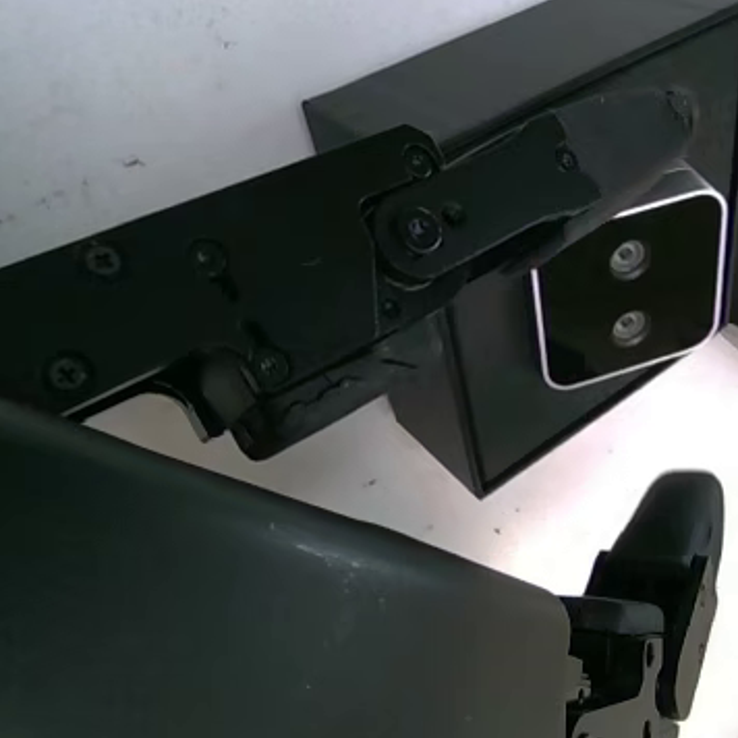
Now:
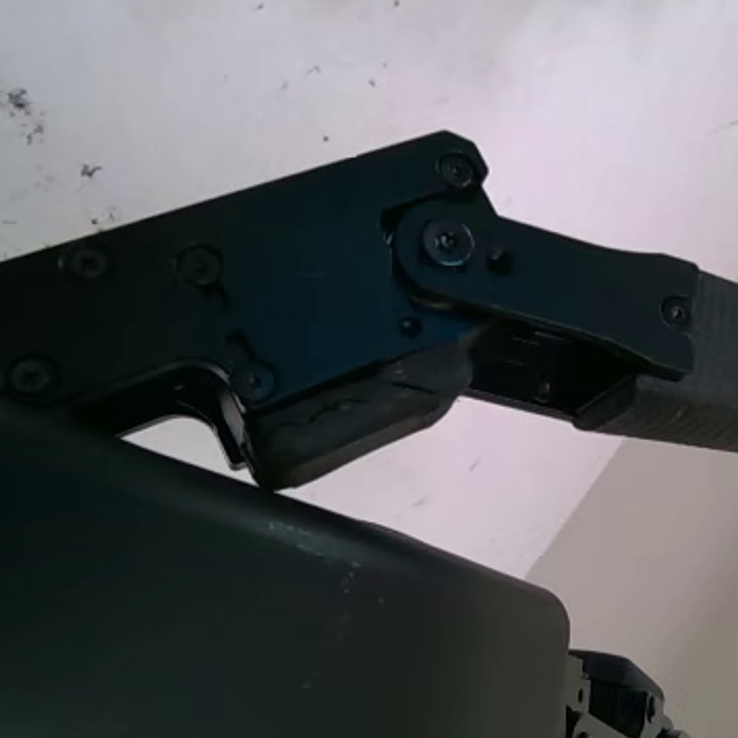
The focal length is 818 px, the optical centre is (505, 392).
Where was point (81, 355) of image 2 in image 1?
on the gripper
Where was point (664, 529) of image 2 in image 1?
out of view
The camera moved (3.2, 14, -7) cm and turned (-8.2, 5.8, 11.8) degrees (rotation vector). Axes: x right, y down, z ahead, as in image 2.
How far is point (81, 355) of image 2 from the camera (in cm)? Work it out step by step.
In image 1: it moves with the camera, so can't triangulate
Estimated depth ≈ 7.4 cm
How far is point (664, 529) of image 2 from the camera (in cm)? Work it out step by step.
In image 1: out of view, so can't triangulate
Estimated depth ≈ 109.7 cm
